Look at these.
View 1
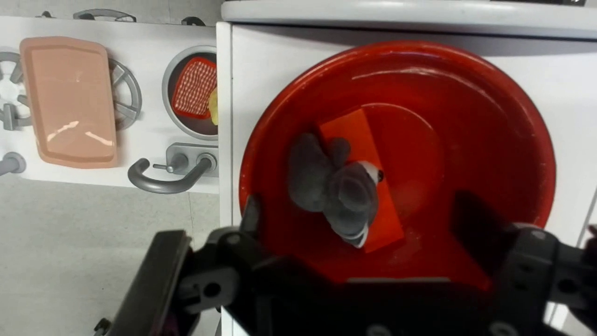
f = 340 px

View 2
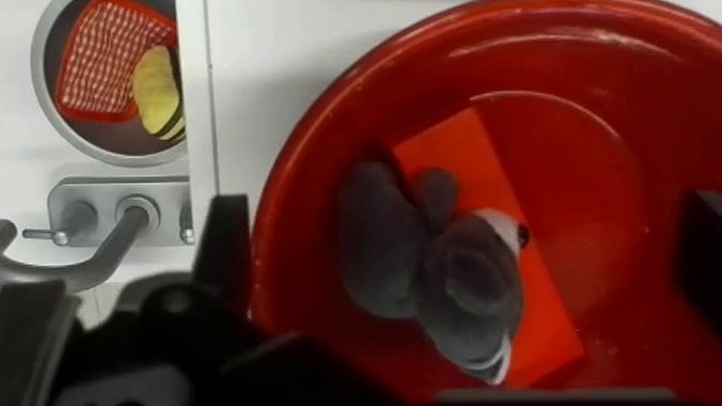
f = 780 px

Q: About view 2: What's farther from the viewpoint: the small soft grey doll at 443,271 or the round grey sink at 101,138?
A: round grey sink
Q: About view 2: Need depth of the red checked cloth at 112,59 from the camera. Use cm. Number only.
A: 63.2
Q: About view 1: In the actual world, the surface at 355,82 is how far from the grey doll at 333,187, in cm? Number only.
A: 6.0
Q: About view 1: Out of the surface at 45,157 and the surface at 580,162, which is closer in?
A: surface at 580,162
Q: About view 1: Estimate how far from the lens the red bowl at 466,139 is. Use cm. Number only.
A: 20.1
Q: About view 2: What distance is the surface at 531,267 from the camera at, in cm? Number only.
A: 25.0
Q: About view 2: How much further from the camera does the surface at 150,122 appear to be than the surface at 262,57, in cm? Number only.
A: 37.5
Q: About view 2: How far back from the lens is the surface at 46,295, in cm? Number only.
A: 11.4
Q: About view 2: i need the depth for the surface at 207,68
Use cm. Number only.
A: 24.5
